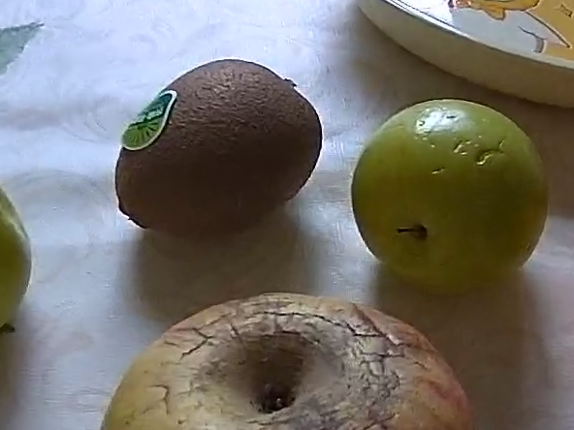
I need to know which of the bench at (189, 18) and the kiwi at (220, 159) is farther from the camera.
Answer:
The bench
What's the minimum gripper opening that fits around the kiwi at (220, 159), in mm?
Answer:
61 mm
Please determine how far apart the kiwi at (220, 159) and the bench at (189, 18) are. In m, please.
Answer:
0.132 m
